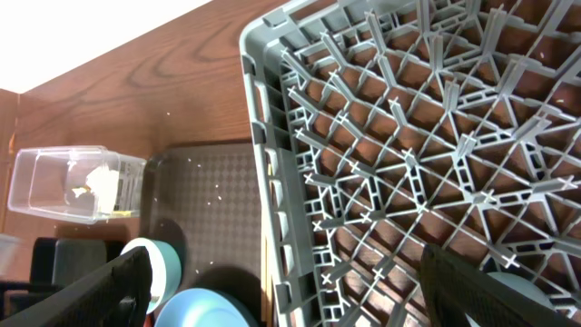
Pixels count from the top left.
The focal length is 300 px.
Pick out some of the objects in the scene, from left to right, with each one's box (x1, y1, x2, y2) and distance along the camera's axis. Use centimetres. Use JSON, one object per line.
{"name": "clear plastic container", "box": [8, 146, 146, 224], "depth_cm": 59.6}
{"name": "dark gray mat", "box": [140, 144, 261, 317], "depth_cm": 50.1}
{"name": "gray plastic dish rack", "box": [240, 0, 581, 326], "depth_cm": 37.9}

